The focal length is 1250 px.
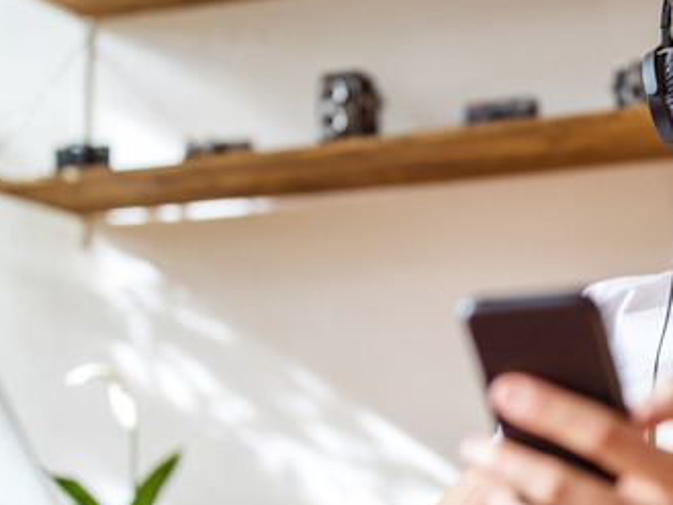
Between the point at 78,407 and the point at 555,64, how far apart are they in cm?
125

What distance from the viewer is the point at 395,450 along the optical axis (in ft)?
8.09

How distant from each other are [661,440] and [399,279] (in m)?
1.45

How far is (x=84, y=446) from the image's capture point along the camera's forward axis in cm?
275

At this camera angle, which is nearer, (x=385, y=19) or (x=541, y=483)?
(x=541, y=483)

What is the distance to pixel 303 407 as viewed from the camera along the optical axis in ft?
8.41

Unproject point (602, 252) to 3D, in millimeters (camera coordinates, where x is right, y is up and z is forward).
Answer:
(506, 1, 2348)

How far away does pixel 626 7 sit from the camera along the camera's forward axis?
2.38m

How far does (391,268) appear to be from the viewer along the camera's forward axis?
253cm

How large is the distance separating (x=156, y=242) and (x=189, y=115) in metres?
0.28

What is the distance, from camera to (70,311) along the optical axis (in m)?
2.82

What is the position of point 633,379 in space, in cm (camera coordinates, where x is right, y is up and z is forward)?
(28, -12, 118)

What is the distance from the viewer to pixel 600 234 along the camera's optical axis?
7.73 ft

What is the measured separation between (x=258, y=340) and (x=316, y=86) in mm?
543

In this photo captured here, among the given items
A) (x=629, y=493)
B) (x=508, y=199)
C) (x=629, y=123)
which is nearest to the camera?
(x=629, y=493)

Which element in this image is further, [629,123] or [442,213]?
[442,213]

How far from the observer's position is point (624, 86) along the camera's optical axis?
2155mm

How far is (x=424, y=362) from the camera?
2474 mm

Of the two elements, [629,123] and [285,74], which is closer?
[629,123]

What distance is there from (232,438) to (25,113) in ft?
2.95

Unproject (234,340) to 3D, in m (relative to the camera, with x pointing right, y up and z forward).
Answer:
(-0.21, -0.18, 2.65)

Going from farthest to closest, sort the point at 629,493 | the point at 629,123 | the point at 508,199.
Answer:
the point at 508,199 → the point at 629,123 → the point at 629,493

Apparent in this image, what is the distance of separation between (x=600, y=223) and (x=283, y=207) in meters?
0.68
